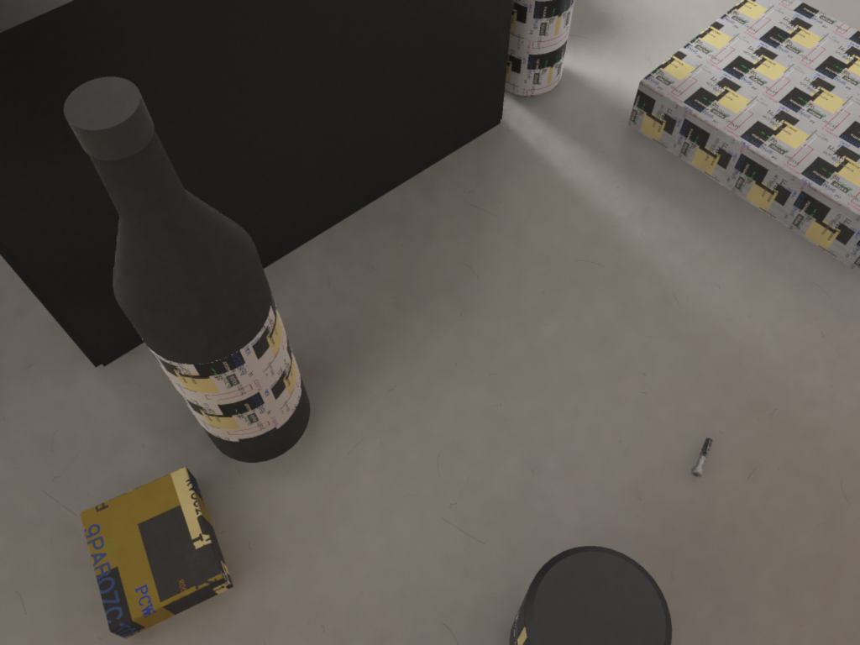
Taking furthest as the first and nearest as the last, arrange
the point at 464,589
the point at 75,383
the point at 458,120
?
the point at 458,120 → the point at 75,383 → the point at 464,589

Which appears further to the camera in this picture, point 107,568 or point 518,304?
point 518,304

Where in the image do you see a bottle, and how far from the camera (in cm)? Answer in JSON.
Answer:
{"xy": [191, 283], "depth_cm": 36.8}

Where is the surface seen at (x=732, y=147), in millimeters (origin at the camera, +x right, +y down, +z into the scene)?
(252, -146, 631)

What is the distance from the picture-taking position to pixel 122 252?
14.32 inches

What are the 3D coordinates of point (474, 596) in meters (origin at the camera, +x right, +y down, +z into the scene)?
(0.029, 0.178, 0.491)

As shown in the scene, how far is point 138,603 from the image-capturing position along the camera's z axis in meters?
0.46

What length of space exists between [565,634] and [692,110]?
1.486ft

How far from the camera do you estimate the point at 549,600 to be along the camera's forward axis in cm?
38.4

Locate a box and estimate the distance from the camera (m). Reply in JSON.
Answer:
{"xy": [154, 553], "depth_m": 0.480}

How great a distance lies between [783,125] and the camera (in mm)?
630

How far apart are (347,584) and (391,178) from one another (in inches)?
13.31

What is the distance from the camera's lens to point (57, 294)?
1.645 ft

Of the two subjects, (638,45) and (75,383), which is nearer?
(75,383)

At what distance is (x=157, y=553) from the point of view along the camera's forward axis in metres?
0.48

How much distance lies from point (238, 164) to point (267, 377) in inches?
6.42

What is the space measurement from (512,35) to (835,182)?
0.29 m

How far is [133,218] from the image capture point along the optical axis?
340 millimetres

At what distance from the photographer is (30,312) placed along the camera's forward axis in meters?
0.61
